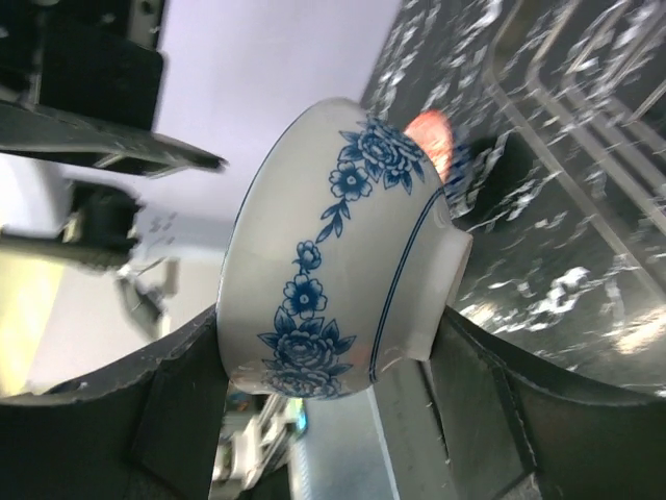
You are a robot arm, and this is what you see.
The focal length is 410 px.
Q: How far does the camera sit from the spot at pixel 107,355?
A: Depth: 212.8 centimeters.
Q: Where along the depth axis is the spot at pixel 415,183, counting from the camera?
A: Depth: 11.9 centimeters.
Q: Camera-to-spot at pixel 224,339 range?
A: 11.7 centimeters from the camera.
